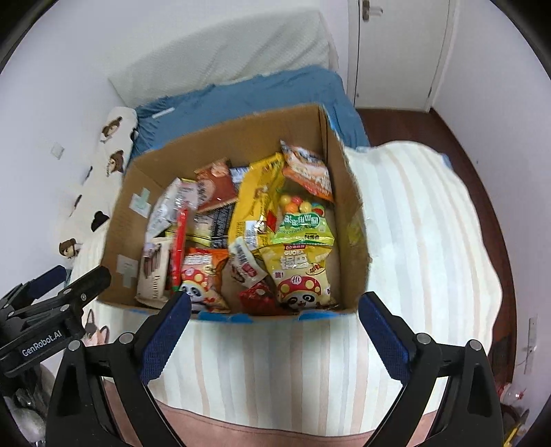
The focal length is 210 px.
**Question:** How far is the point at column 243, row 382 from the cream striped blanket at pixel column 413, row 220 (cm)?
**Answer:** 32.6 centimeters.

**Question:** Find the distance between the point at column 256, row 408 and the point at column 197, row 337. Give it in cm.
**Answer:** 13.7 centimeters.

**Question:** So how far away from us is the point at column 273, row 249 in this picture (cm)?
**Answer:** 24.4 centimeters.

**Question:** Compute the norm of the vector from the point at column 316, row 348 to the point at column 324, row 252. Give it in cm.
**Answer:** 12.1 centimeters.

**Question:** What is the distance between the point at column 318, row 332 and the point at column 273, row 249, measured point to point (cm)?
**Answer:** 11.8 centimeters.

